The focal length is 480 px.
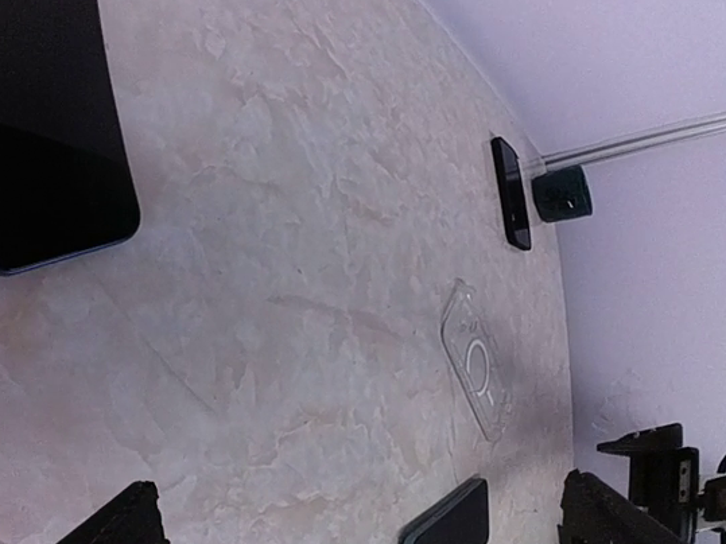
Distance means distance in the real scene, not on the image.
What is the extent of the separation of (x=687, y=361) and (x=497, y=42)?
637 mm

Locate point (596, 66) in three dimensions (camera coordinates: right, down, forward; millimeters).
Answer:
(373, -328, 651)

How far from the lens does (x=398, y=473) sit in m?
0.309

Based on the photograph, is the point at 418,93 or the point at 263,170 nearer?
the point at 263,170

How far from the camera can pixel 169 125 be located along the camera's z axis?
20.9 cm

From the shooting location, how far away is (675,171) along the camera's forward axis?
0.794 m

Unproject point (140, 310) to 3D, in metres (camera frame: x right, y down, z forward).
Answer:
(-0.093, 0.016, 0.184)

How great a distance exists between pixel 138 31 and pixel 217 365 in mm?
170

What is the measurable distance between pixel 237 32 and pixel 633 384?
847 millimetres

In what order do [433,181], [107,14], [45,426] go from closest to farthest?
[45,426]
[107,14]
[433,181]

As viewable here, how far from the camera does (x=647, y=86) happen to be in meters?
0.682

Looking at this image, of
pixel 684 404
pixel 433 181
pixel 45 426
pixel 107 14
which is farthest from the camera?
pixel 684 404

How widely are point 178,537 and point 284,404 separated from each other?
0.090m

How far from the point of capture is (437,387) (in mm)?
372

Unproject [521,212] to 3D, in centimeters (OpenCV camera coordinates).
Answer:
(21.7, -8.2, 62.3)

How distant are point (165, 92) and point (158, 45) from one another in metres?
0.028

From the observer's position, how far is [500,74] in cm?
68.7

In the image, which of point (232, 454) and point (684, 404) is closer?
point (232, 454)

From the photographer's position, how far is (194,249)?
212 millimetres

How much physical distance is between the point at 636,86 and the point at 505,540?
0.731 metres

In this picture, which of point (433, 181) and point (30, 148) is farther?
point (433, 181)

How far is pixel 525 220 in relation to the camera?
0.640 meters

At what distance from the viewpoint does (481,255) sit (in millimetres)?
499
